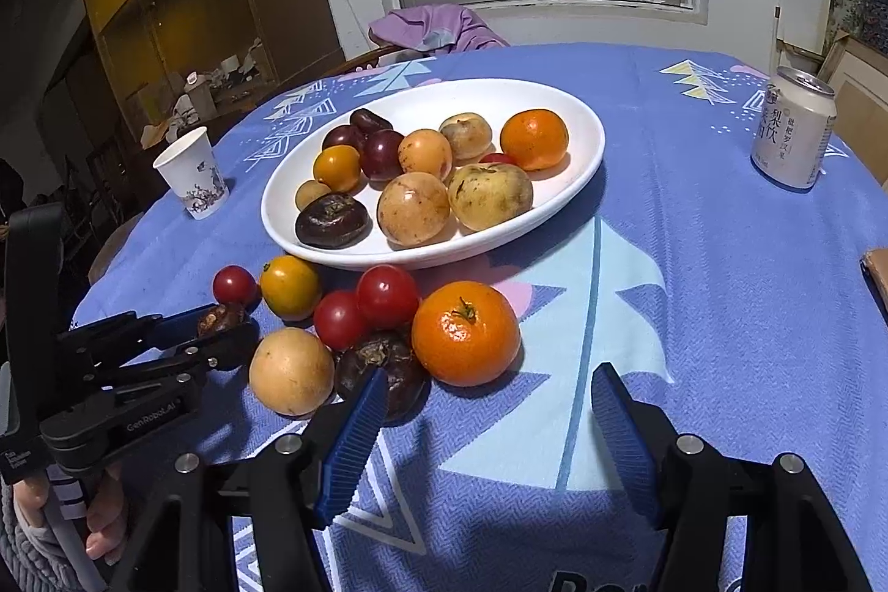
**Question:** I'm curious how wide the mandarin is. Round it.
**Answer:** Around 4 cm across.

